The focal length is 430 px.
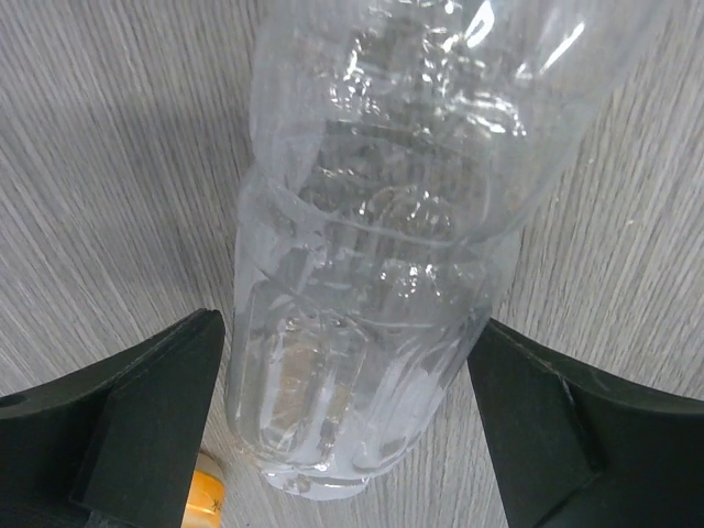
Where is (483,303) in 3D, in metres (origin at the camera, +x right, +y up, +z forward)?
(0.037, -0.010, 0.123)

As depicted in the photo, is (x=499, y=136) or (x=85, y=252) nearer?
(x=499, y=136)

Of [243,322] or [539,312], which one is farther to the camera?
[539,312]

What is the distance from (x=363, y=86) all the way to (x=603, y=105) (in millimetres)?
64

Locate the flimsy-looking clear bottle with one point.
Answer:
(374, 220)

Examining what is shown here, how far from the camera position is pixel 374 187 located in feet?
0.34

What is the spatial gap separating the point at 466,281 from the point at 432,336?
0.02 metres

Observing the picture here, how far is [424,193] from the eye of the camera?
10.4 centimetres

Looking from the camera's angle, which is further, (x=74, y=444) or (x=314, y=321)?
(x=314, y=321)

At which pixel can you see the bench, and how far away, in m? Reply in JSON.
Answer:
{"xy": [100, 165], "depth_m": 0.131}

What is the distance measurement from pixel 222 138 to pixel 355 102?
0.145ft

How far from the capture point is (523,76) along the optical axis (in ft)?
0.34

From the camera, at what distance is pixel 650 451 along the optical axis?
0.198 feet

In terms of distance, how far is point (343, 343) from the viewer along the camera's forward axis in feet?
0.37

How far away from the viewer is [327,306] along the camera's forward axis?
0.11 metres

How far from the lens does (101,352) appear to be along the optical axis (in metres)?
0.18

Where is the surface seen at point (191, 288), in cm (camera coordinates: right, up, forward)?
(-5.9, -0.8, 15.8)

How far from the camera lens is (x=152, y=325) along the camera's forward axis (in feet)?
0.56

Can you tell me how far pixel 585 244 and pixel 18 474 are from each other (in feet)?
0.48
